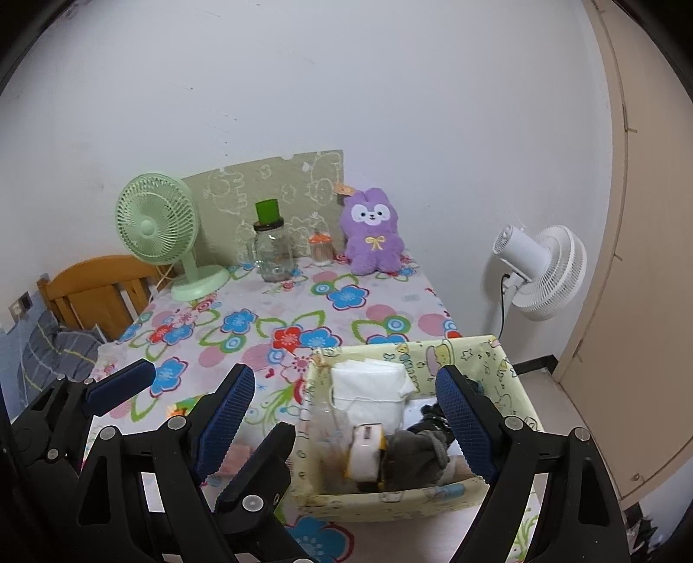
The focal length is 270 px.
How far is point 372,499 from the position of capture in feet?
0.438

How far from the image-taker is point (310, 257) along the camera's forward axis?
740 mm

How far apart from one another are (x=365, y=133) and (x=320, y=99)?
146 millimetres

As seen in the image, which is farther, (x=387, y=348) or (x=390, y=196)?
(x=390, y=196)

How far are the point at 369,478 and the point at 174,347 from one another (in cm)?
43.3

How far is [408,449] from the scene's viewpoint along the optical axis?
18.7 cm

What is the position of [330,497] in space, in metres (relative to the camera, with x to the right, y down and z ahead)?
(-0.009, 0.130, 0.137)

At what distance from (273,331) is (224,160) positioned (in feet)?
1.582

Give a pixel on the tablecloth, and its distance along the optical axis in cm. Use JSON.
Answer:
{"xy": [243, 299], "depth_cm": 56.1}

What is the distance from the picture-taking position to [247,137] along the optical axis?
56.4cm

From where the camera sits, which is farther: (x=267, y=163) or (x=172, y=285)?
(x=172, y=285)

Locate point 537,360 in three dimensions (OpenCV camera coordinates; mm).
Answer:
(997, 329, 1090)

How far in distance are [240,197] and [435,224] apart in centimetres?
54.7

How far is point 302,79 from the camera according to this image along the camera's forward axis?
0.495 meters

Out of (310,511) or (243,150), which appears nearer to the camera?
(310,511)

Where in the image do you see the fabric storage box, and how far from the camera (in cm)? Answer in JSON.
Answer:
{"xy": [512, 378], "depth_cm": 20.4}

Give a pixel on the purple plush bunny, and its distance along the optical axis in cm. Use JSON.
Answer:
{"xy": [373, 232], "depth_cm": 59.0}

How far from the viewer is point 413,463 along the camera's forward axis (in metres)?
0.180

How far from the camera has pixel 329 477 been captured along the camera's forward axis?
7.07 inches

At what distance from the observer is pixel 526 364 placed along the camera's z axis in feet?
3.588
